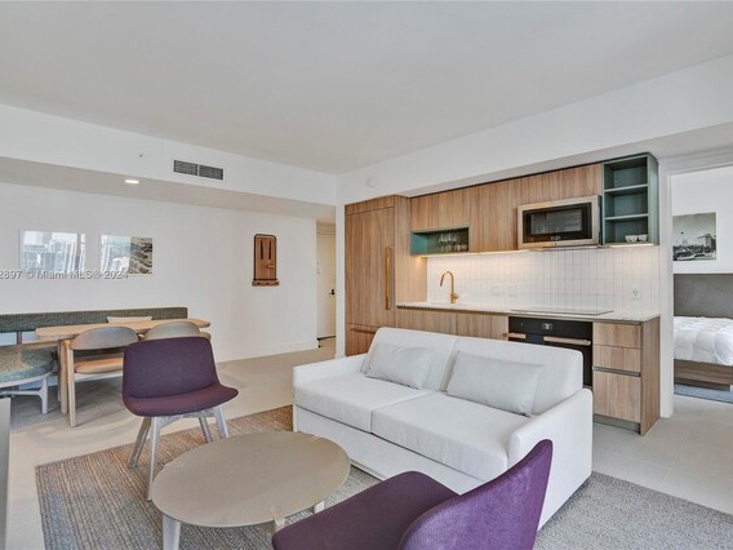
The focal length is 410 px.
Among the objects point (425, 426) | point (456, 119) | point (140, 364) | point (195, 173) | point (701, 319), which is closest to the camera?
point (425, 426)

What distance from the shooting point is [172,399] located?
2.85m

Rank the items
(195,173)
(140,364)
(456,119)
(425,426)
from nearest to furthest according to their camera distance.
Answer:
1. (425,426)
2. (140,364)
3. (456,119)
4. (195,173)

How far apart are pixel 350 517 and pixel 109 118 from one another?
13.5 ft

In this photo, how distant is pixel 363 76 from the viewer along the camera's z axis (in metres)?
3.12

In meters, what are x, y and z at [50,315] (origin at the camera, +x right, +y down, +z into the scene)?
(-3.65, 0.47, 4.88)

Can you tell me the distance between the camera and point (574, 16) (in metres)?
2.37

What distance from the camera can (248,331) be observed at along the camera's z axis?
6724mm

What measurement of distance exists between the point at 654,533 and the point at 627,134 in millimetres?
2730

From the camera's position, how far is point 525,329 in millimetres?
3882

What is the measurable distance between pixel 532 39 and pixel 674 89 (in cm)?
127

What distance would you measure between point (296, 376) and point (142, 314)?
128 inches

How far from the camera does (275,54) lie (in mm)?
2819

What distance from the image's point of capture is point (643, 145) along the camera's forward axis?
10.7 feet

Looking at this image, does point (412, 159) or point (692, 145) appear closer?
point (692, 145)

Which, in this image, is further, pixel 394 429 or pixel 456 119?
pixel 456 119

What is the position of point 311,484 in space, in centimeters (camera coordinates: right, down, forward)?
(-23, 88, 174)

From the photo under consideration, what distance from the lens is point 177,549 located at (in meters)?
1.80

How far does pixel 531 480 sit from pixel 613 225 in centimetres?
352

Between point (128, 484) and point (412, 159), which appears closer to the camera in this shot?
point (128, 484)

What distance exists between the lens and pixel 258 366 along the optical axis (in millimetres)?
6056

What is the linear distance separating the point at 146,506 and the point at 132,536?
0.89ft

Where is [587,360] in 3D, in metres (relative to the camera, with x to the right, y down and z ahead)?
(1.90, 0.73, 3.51)
